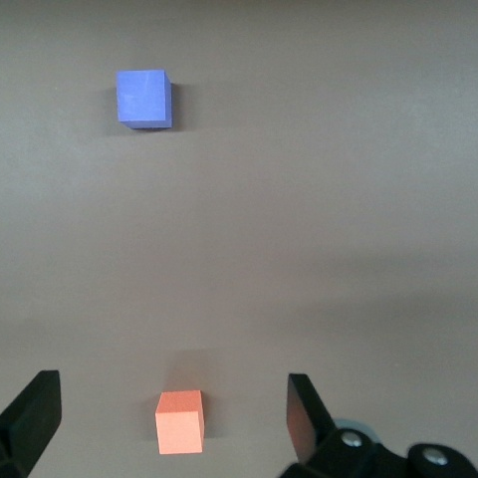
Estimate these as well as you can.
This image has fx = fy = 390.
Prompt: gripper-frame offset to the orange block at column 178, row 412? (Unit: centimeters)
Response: It's 1.9 centimeters to the left, 21.8 centimeters down and 34.2 centimeters forward.

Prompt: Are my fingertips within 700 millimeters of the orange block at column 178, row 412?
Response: yes

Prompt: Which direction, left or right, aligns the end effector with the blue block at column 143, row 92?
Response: I'm going with left.

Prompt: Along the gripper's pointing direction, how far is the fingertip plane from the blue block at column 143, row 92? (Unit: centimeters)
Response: 33.0 centimeters from the fingertips.

